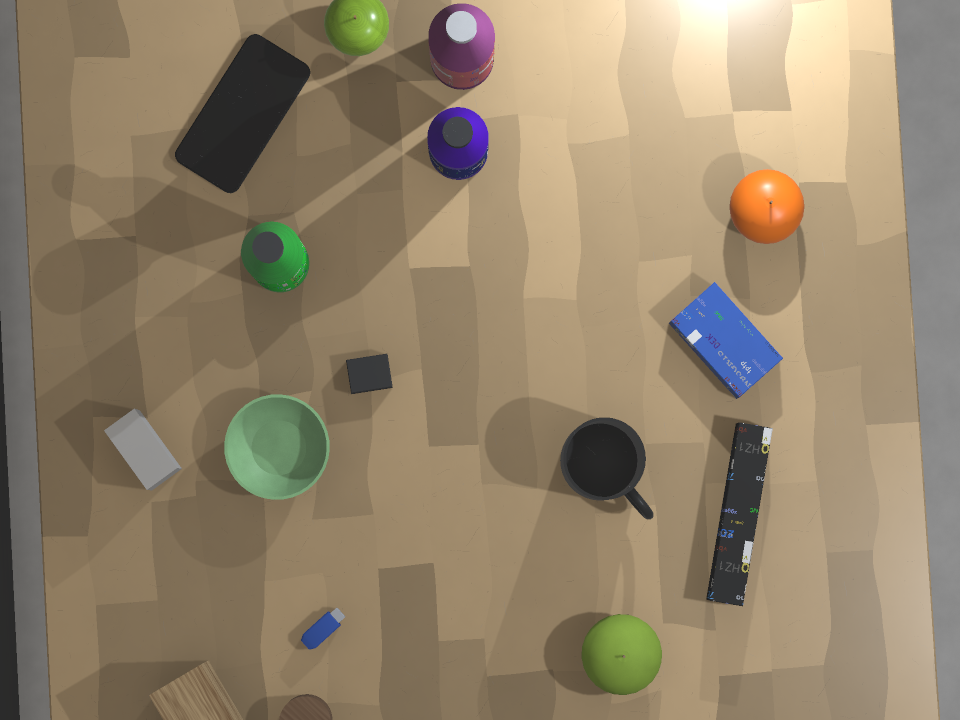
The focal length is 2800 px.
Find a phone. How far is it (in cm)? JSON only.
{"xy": [242, 113], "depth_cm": 290.4}
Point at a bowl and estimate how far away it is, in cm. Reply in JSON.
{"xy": [276, 447], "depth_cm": 288.8}
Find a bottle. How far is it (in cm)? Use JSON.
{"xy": [275, 256], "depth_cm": 272.6}
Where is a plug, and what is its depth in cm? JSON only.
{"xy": [322, 629], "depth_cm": 286.5}
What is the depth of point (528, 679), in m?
2.880
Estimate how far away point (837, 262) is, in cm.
290.5
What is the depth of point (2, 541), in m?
3.510
